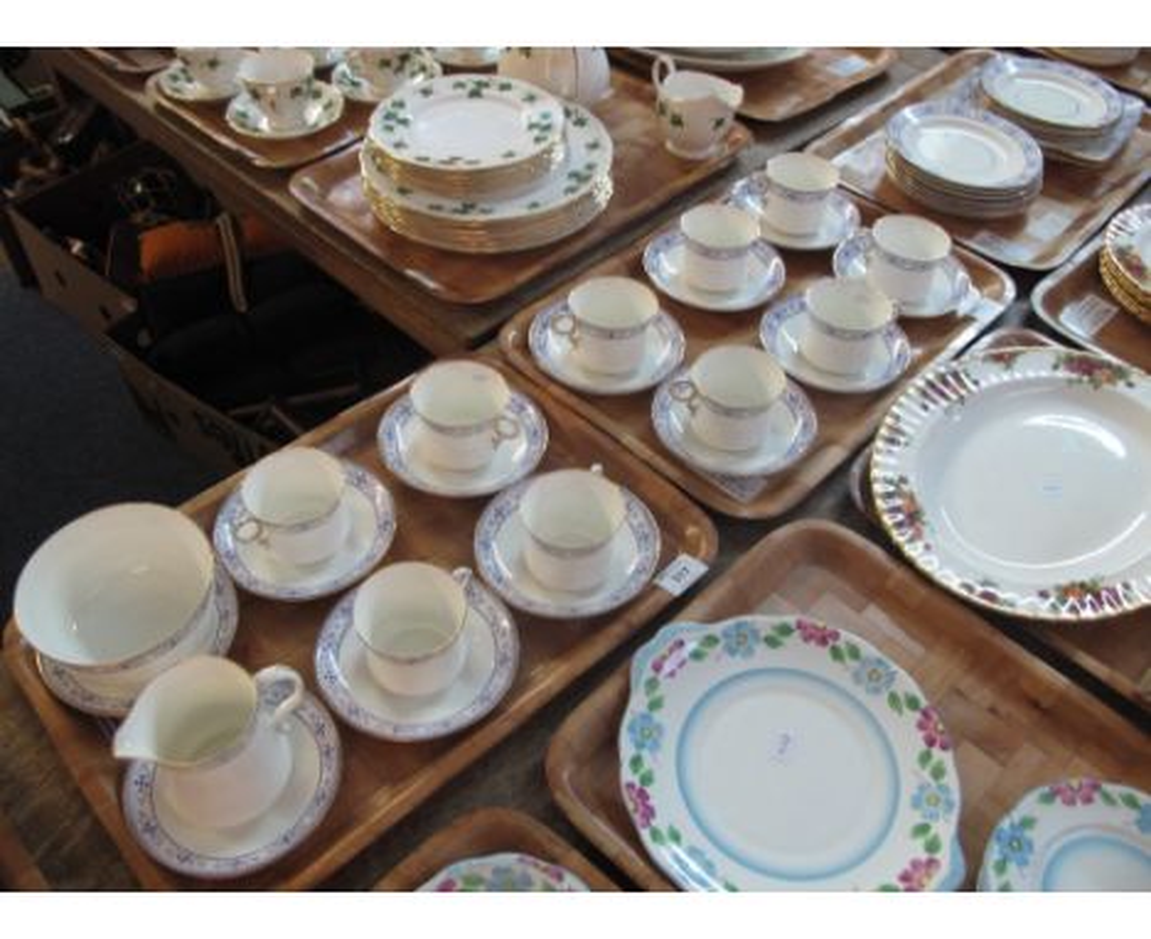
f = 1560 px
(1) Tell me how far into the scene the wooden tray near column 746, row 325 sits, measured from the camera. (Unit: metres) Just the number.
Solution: 1.375
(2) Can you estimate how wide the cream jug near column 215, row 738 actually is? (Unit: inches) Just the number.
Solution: 4.3
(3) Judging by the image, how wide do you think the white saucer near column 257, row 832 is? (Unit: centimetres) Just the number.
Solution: 13.7
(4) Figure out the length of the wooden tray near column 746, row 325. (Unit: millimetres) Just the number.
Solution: 402
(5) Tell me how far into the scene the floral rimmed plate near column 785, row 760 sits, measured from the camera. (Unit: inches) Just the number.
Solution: 42.0
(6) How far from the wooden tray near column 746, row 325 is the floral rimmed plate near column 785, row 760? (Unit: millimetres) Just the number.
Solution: 448
